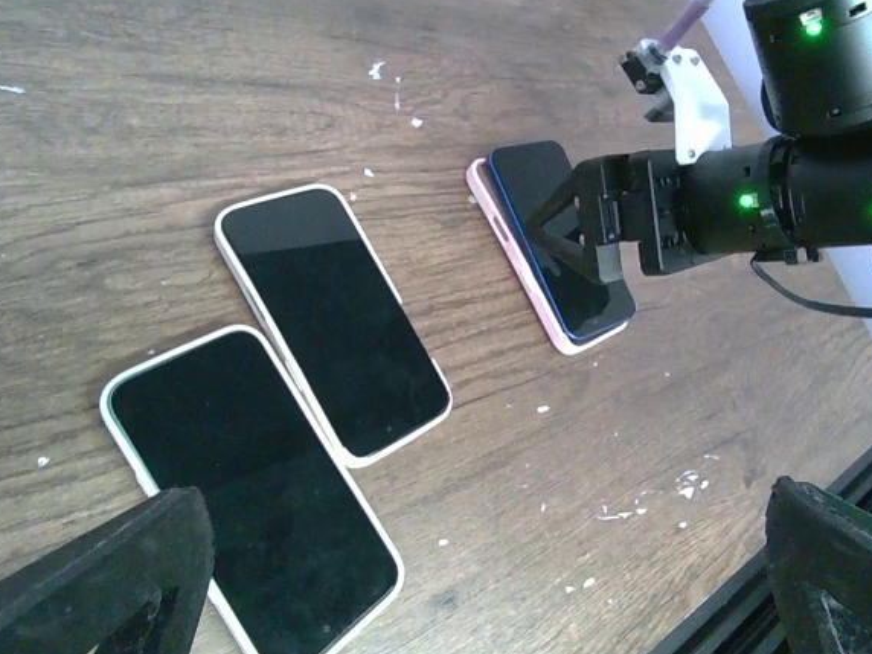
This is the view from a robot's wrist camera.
(1) In this photo, which edge of the white-rimmed phone at pixel (296, 249) faces toward the blue phone at pixel (526, 169): left or right?
(A) right
(B) left
Solution: (A) right
(2) If the gripper swept sideways toward the white-rimmed phone at pixel (296, 249), which of its sides, right or left, would the gripper reach last, as seen from the camera?
(A) right
(B) left
Solution: (B) left
